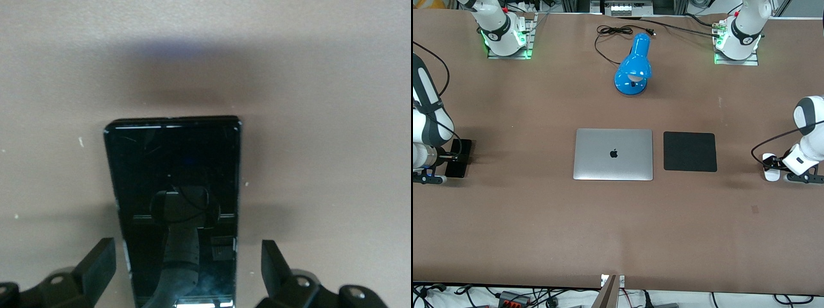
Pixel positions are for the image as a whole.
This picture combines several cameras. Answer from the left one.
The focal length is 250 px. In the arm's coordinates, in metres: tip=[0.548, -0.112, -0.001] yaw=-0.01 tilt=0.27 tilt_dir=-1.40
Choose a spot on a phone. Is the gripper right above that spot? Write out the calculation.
Phone: pixel (173, 186)
Going straight down, the gripper lands at: (190, 245)
Gap right in the picture ≈ -0.007 m
Gap up in the picture ≈ 0.050 m
Picture right, in the arm's axes = (cos(yaw), sin(yaw)) = (cos(-0.01), sin(-0.01)) = (1.000, -0.010)
Picture up, in the arm's axes = (-sin(yaw), cos(yaw)) = (0.010, 1.000)
Move = gap right × picture right + gap up × picture up = -0.007 × (1.000, -0.010) + 0.050 × (0.010, 1.000) = (-0.007, 0.050) m
Target = tip + move = (0.548, -0.112) + (-0.007, 0.050) = (0.541, -0.062) m
Distance to move = √((-0.007)² + 0.050²) = 0.050 m
Lined up (within 0.02 m)? 0.050 ≥ 0.02, so no
